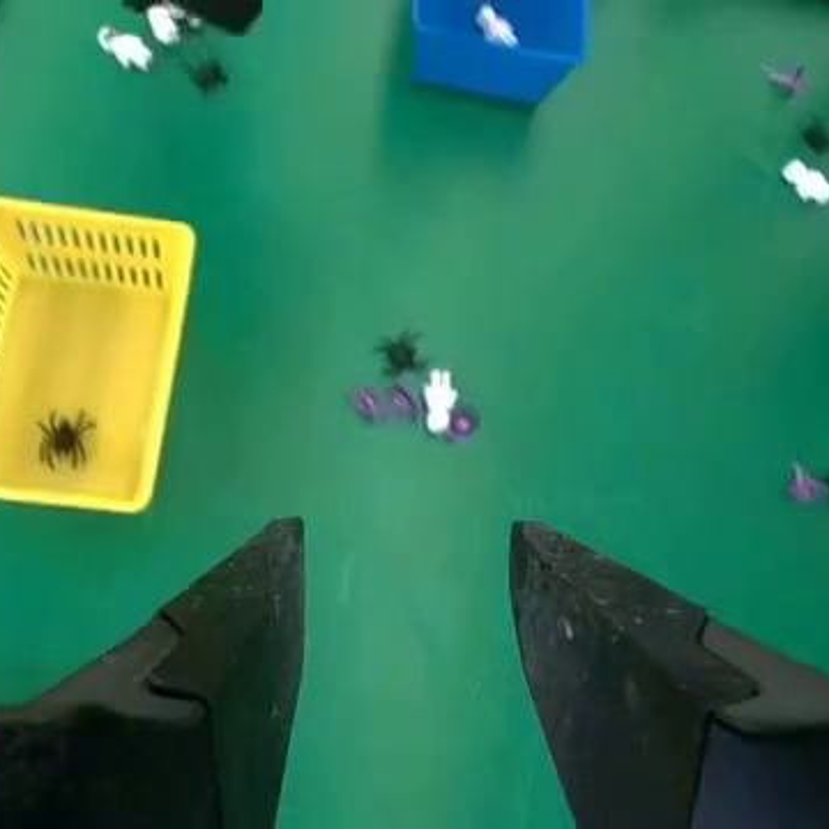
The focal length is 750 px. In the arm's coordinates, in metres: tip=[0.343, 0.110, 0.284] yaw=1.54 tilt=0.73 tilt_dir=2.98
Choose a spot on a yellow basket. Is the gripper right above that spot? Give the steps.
Yellow basket: at (56, 330)
Going straight down, the gripper lands at: (302, 667)
Gap right in the image ≈ -0.140 m
Gap up in the image ≈ 0.177 m
Image right, in the arm's axes = (cos(yaw), sin(yaw)) = (cos(1.54), sin(1.54)) = (0.031, 1.000)
Image up, in the arm's axes = (-sin(yaw), cos(yaw)) = (-1.000, 0.031)
Move = gap right · image right + gap up · image up = -0.140 · (0.031, 1.000) + 0.177 · (-1.000, 0.031) = (-0.181, -0.135) m
New position = tip + move = (0.343, 0.110) + (-0.181, -0.135) = (0.162, -0.025) m
Distance to move = √((-0.181)² + (-0.135)²) = 0.226 m
Lined up (within 0.02 m)? 0.226 ≥ 0.02, so no
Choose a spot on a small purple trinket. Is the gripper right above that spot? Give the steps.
Small purple trinket: at (809, 491)
Going straight down, the gripper lands at: (302, 667)
Gap right in the image ≈ 0.306 m
Gap up in the image ≈ 0.100 m
Image right, in the arm's axes = (cos(yaw), sin(yaw)) = (cos(1.54), sin(1.54)) = (0.031, 1.000)
Image up, in the arm's axes = (-sin(yaw), cos(yaw)) = (-1.000, 0.031)
Move = gap right · image right + gap up · image up = 0.306 · (0.031, 1.000) + 0.100 · (-1.000, 0.031) = (-0.091, 0.309) m
New position = tip + move = (0.343, 0.110) + (-0.091, 0.309) = (0.252, 0.419) m
Distance to move = √((-0.091)² + 0.309²) = 0.322 m
Lined up (within 0.02 m)? 0.322 ≥ 0.02, so no
